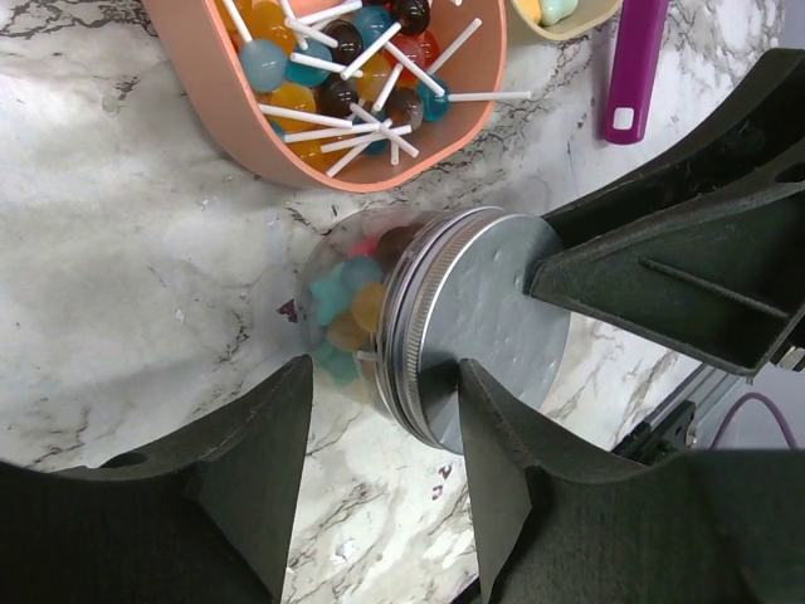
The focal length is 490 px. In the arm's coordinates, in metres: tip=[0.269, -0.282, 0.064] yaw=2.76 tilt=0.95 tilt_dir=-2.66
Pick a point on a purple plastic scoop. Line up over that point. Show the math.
Purple plastic scoop: at (635, 62)
Going straight down, the gripper lands at: (384, 370)
Error right in the image ≈ 0.203 m
Error up in the image ≈ 0.126 m
Image right, in the arm's axes = (cos(yaw), sin(yaw)) = (cos(2.76), sin(2.76)) = (-0.928, 0.372)
Image up, in the arm's axes = (-sin(yaw), cos(yaw)) = (-0.372, -0.928)
Move = error right · image right + error up · image up = 0.203 · (-0.928, 0.372) + 0.126 · (-0.372, -0.928) = (-0.235, -0.041) m
New position = tip + move = (0.269, -0.282) + (-0.235, -0.041) = (0.034, -0.323) m
Distance to move = √((-0.235)² + (-0.041)²) = 0.239 m
Lined up before the move (within 0.02 m)? 0.239 ≥ 0.02, so no
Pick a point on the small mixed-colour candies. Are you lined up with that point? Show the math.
Small mixed-colour candies: at (351, 303)
Going straight down, the gripper lands at: (384, 370)
Error right in the image ≈ 0.003 m
Error up in the image ≈ 0.017 m
Image right, in the arm's axes = (cos(yaw), sin(yaw)) = (cos(2.76), sin(2.76)) = (-0.928, 0.372)
Image up, in the arm's axes = (-sin(yaw), cos(yaw)) = (-0.372, -0.928)
Move = error right · image right + error up · image up = 0.003 · (-0.928, 0.372) + 0.017 · (-0.372, -0.928) = (-0.009, -0.015) m
New position = tip + move = (0.269, -0.282) + (-0.009, -0.015) = (0.260, -0.297) m
Distance to move = √((-0.009)² + (-0.015)²) = 0.017 m
Lined up (within 0.02 m)? 0.017 < 0.02, so yes
